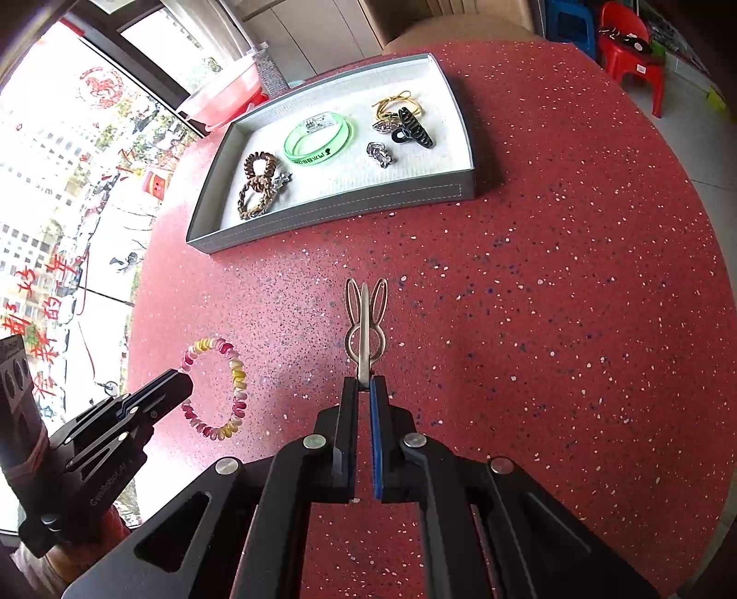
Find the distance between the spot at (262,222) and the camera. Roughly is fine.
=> Approximately 23 cm.
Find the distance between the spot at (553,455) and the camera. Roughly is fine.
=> Approximately 13 cm.
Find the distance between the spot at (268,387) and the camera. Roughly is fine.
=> Approximately 22 cm.
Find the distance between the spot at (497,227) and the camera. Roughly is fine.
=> Approximately 18 cm.
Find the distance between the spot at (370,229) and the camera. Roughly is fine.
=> Approximately 22 cm.
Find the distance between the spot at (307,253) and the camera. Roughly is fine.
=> Approximately 24 cm.
